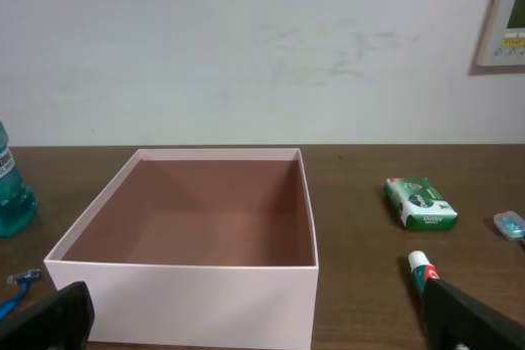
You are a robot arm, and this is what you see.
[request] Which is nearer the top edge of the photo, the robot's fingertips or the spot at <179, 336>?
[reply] The robot's fingertips
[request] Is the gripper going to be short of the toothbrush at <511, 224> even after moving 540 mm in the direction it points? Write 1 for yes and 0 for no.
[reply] 0
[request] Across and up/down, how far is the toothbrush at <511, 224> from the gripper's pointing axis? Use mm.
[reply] Right 300 mm, then down 130 mm
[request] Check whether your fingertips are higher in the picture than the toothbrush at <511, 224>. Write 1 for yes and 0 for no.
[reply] 0
